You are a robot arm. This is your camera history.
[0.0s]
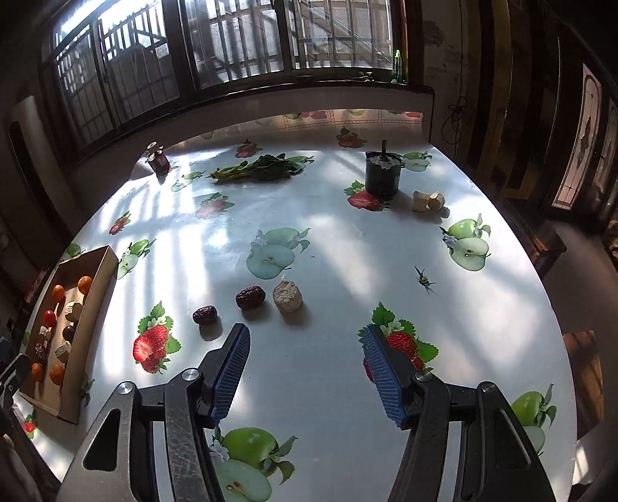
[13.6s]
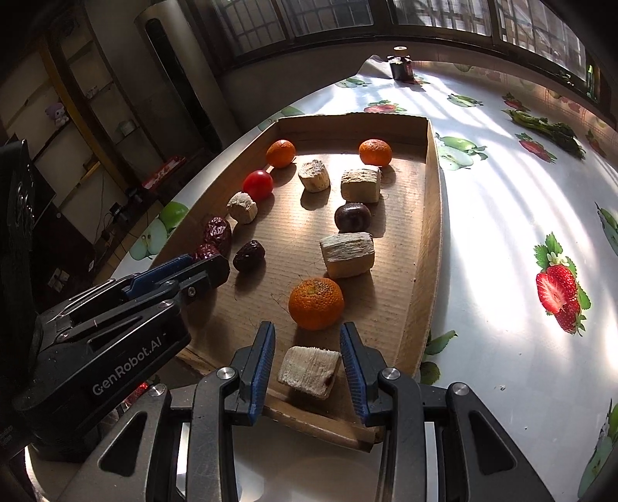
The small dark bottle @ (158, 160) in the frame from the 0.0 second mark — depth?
55.4 centimetres
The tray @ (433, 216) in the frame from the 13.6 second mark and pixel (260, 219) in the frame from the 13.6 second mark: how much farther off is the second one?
7.7 centimetres
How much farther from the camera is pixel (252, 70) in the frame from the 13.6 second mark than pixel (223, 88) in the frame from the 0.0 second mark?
22.3 centimetres
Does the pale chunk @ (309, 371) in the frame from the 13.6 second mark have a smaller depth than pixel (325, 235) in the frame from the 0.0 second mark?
yep
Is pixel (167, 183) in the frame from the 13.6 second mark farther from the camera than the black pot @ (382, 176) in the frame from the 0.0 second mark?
yep
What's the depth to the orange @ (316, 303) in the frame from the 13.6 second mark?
12.7 centimetres
